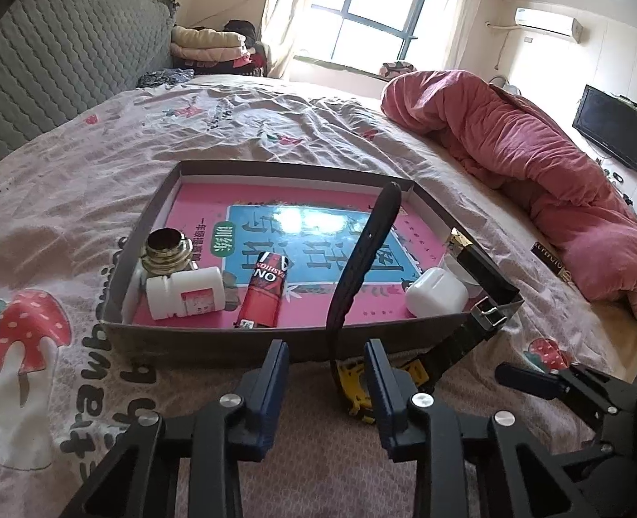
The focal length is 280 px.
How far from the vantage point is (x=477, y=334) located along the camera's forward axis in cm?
13.6

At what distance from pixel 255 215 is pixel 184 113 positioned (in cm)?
44.7

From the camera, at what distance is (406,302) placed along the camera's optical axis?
0.194 meters

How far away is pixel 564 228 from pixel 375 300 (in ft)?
1.741

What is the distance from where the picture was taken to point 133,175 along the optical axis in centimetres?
27.9

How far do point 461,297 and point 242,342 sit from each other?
0.160 m

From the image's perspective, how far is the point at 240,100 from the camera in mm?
651

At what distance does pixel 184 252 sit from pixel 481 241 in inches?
14.56

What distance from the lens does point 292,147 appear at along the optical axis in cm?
44.5

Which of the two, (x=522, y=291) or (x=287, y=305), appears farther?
(x=522, y=291)

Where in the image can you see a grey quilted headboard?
[36,72]

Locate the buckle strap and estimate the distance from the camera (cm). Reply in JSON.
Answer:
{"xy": [489, 312], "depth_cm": 13.6}

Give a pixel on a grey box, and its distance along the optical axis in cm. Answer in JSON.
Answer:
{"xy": [203, 335], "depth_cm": 12.1}

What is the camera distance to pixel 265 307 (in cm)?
16.3

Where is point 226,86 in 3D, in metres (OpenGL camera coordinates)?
(-0.313, 0.588, -0.776)

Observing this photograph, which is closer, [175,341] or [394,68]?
[175,341]

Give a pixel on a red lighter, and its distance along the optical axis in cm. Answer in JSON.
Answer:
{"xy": [264, 292], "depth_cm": 17.2}

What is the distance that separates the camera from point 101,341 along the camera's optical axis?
12.7 centimetres

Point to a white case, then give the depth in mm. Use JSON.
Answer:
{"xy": [436, 294], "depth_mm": 186}

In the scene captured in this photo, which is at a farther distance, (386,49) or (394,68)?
(386,49)

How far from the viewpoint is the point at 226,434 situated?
62 millimetres

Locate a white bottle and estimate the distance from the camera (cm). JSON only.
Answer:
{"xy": [185, 297], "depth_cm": 14.3}

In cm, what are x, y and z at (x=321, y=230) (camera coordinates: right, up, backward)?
(0.3, 2.6, -25.9)
